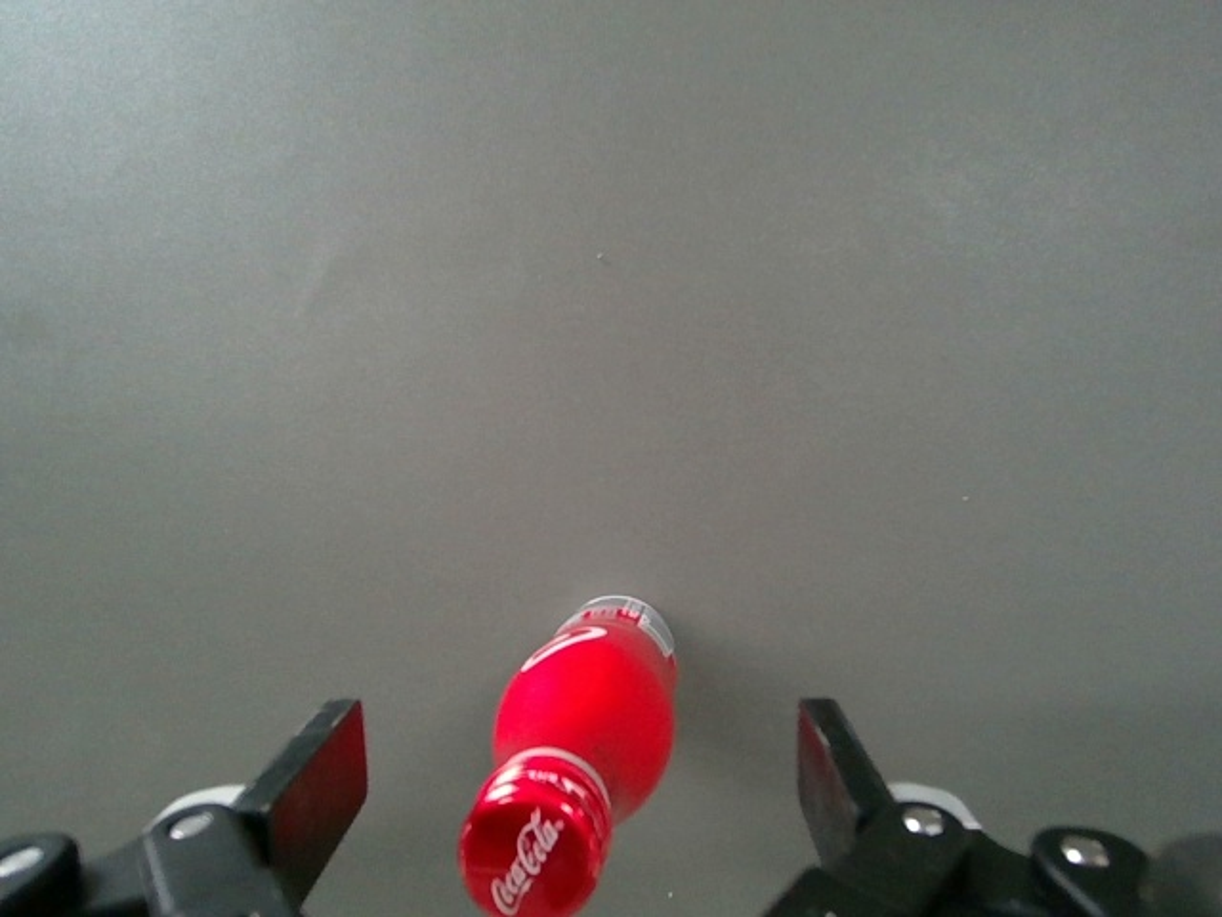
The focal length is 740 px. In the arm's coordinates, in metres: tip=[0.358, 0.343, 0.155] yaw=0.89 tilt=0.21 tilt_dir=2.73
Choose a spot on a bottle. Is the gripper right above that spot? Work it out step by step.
Bottle: pixel (575, 763)
Where the gripper would land: (585, 689)
Gap right in the image ≈ 0.001 m
Gap up in the image ≈ -0.007 m
Image right, in the arm's axes = (cos(yaw), sin(yaw)) = (cos(0.89), sin(0.89)) = (0.629, 0.777)
Image up, in the arm's axes = (-sin(yaw), cos(yaw)) = (-0.777, 0.629)
Move = gap right × image right + gap up × image up = 0.001 × (0.629, 0.777) + (-0.007) × (-0.777, 0.629) = (0.006, -0.004) m
New position = tip + move = (0.358, 0.343) + (0.006, -0.004) = (0.364, 0.339) m
Distance to move = √(0.006² + (-0.004)²) = 0.007 m
Lined up (within 0.02 m)? 0.007 < 0.02, so yes
